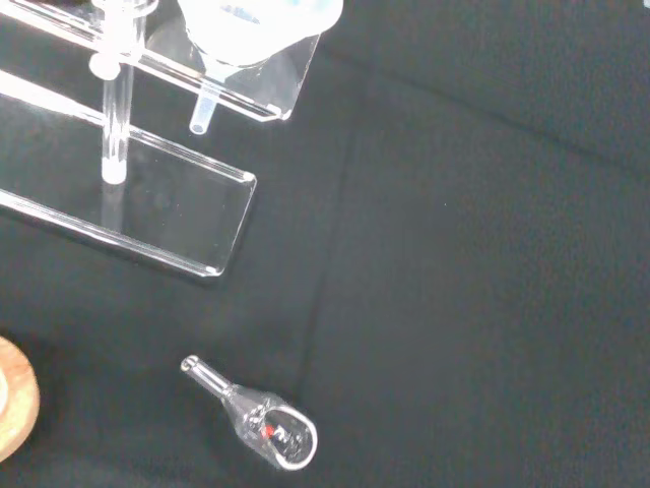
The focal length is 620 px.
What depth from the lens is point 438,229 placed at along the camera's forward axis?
555 millimetres

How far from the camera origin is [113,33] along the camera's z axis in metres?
0.293

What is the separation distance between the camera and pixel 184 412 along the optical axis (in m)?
0.415

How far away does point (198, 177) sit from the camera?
0.494 meters

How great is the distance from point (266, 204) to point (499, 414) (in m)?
0.250

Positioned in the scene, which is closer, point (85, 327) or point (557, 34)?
point (85, 327)

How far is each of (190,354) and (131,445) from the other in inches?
2.72

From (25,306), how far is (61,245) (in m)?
0.049

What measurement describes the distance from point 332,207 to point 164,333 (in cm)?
17.7

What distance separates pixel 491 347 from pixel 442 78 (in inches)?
11.23

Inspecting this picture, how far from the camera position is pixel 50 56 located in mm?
495

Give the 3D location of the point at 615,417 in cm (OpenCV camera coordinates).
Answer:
(24.5, 14.7, 53.3)

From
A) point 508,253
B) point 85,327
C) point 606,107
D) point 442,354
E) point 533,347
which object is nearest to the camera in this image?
point 85,327

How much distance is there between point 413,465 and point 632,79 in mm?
560

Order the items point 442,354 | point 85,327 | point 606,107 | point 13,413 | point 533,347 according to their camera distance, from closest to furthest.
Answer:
point 13,413
point 85,327
point 442,354
point 533,347
point 606,107

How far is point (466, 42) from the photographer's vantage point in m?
0.680

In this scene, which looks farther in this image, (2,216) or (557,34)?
(557,34)

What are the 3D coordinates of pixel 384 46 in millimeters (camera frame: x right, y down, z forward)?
(57, -202, 634)

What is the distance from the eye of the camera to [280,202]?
1.675ft

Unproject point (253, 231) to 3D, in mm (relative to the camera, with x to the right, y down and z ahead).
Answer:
(-59, -11, 490)

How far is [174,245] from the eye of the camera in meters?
0.462

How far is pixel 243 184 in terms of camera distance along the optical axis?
19.86 inches

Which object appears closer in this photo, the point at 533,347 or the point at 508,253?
the point at 533,347
